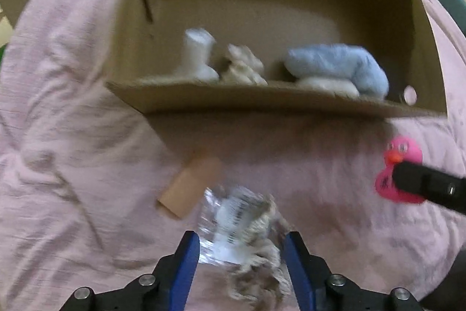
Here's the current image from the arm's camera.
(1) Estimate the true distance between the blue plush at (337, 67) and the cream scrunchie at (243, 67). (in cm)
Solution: distance from the blue plush at (337, 67) to the cream scrunchie at (243, 67) is roughly 8.1 centimetres
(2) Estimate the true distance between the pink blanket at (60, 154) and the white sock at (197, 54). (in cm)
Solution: distance from the pink blanket at (60, 154) to the white sock at (197, 54) is roughly 13.5 centimetres
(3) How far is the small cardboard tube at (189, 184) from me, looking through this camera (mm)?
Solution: The distance between the lens and the small cardboard tube at (189, 184) is 163 millimetres.
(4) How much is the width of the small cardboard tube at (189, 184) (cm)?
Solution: The small cardboard tube at (189, 184) has a width of 2.4 centimetres.
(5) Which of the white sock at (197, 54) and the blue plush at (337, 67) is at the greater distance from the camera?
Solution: Checking the white sock at (197, 54) against the blue plush at (337, 67), the farther from the camera turns out to be the blue plush.
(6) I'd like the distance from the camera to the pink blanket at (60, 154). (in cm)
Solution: The range from the camera to the pink blanket at (60, 154) is 14.2 centimetres.
